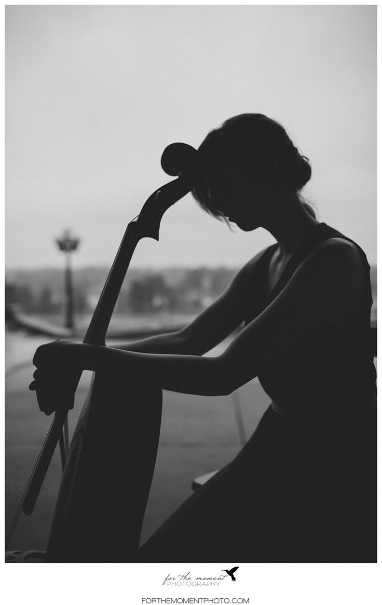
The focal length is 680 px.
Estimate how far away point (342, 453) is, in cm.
128.0
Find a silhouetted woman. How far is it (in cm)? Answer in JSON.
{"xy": [288, 361], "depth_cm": 126.2}
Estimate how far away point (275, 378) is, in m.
1.305
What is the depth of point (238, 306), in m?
1.499
